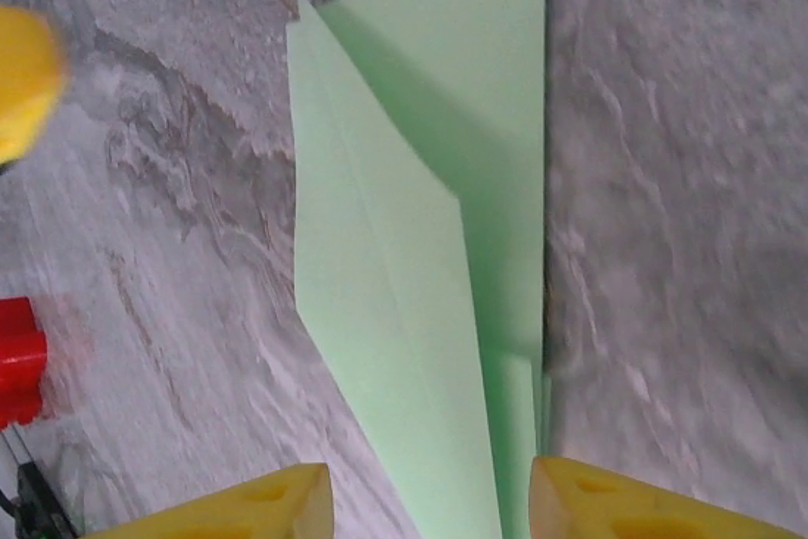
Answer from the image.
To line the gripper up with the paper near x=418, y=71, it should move 0 cm left and 5 cm up.
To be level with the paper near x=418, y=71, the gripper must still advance 10 cm.
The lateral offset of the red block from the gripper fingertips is 30 cm left.
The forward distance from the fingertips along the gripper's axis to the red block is 27 cm.
